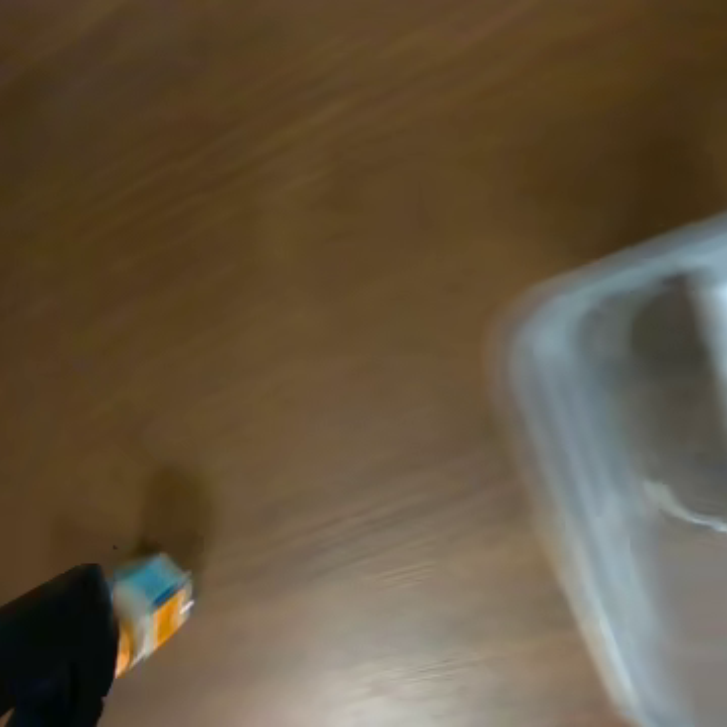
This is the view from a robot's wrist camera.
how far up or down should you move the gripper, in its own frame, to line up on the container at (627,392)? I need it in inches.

down 2.0

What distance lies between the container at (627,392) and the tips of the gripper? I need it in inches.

7.1

